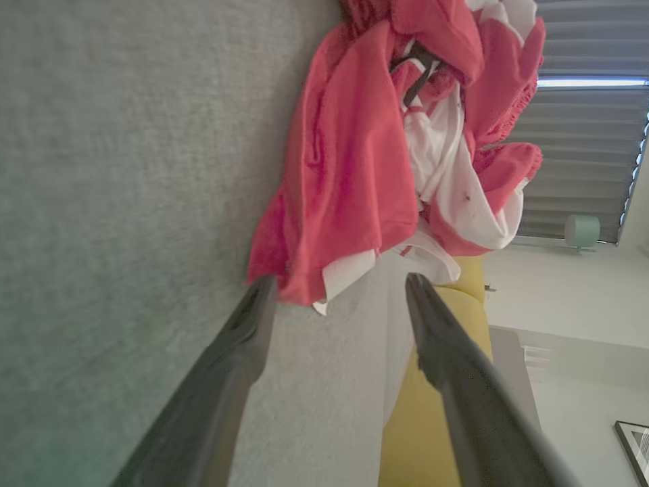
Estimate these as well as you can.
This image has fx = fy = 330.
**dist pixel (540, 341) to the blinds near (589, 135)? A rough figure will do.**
2.3 m or so.

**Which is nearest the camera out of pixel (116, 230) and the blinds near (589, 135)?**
Pixel (116, 230) sits closer.

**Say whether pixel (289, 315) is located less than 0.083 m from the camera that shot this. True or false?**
false

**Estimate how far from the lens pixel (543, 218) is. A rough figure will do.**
Somewhere near 3.3 m.

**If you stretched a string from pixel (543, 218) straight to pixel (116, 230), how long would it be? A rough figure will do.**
It's about 4.0 m.

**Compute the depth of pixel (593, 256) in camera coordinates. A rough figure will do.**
I'd estimate 2.9 m.

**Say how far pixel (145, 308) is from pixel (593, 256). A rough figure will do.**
Roughly 3.7 m.

